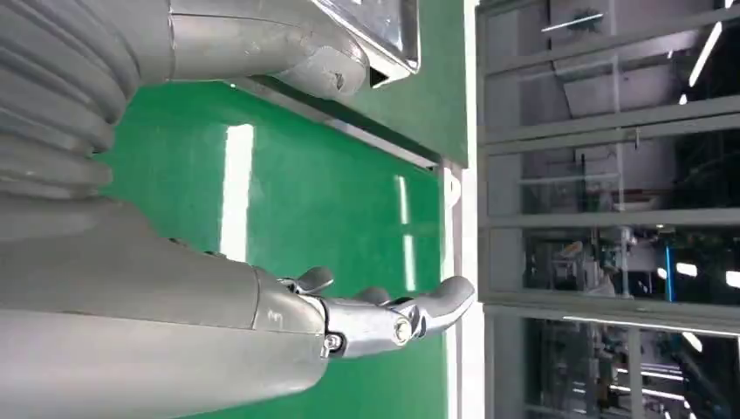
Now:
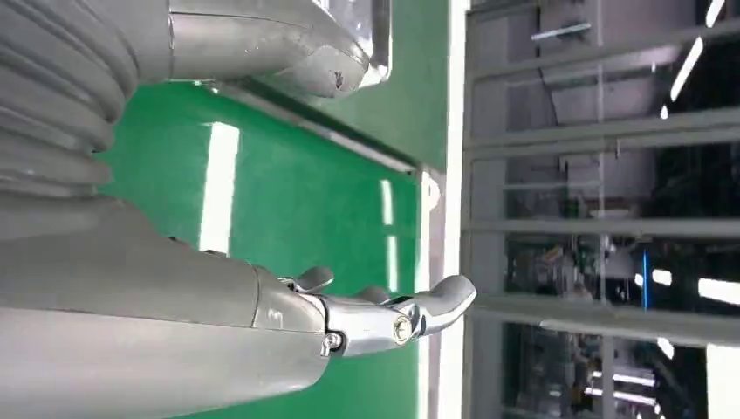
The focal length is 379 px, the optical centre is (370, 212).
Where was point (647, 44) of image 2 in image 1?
[662, 31]
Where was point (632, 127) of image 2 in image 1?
[650, 116]
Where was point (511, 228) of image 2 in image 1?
[528, 223]
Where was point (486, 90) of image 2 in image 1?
[498, 84]
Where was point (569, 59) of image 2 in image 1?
[582, 50]
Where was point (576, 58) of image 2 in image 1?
[589, 49]
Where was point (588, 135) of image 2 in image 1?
[604, 127]
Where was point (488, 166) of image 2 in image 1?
[502, 162]
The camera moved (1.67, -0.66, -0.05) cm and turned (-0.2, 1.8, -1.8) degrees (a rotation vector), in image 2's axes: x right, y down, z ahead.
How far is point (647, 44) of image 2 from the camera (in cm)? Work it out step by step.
In image 1: (662, 31)
Lens distortion: small
With the camera's turn undone = (662, 31) rotated by (0.2, -1.8, 1.8) degrees = (649, 43)
Shift in x = 649 - 647 = 2 px, too small to triangulate
Depth ≈ 229.1 cm
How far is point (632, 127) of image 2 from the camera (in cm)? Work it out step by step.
In image 1: (650, 116)
Lens distortion: small
With the camera's turn undone = (650, 116) rotated by (0.2, -1.8, 1.8) degrees = (635, 125)
Shift in x = 635 - 632 = 3 px, too small to triangulate
Depth ≈ 226.5 cm
